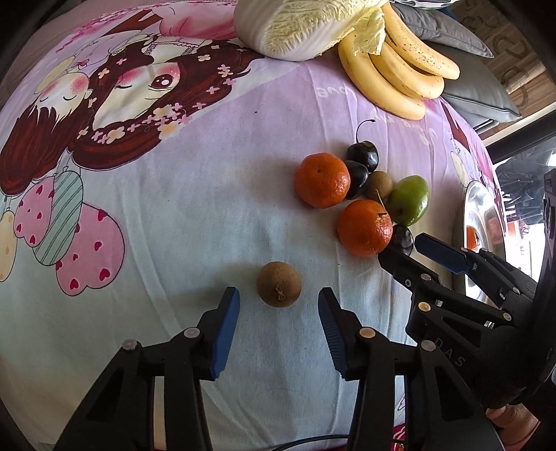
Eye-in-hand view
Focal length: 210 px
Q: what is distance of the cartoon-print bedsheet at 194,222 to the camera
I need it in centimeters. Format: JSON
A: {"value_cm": 12.5}
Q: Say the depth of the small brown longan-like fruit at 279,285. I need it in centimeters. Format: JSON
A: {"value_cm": 11.5}
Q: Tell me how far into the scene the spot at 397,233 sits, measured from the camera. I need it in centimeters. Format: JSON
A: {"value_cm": 15.0}
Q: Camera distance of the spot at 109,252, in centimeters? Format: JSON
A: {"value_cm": 10.5}
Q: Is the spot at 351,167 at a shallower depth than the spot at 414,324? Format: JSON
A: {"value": false}
